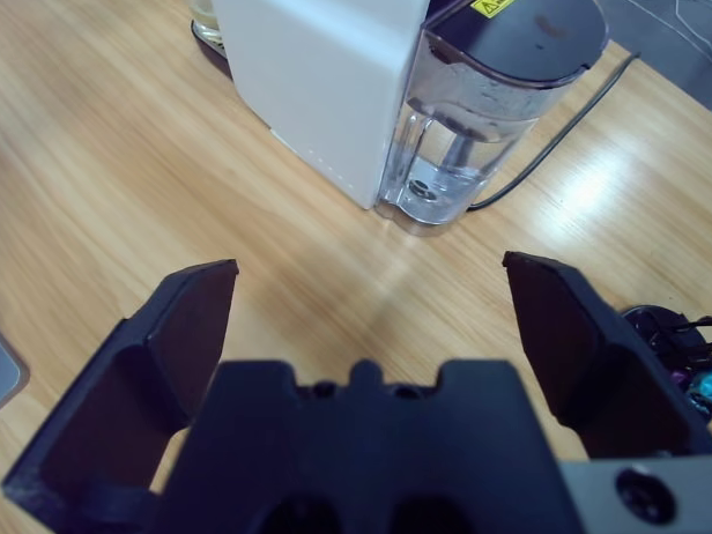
**Question:** Find the distance between the point at (637,93) and the camera. Use centimeters. Digits only.
**Answer:** 41.1

**Question:** So how far is the point at (54,231) from the point at (89,304) (centimeters)? Digits only.
**Answer:** 7.3

**Question:** Kindly provide the distance between the point at (103,164) and the point at (416,157). Use centimeters. Digits only.
**Answer:** 27.3

**Question:** Between the point at (89,304) and the point at (103,164), which is nearer the lens?
**Answer:** point at (89,304)

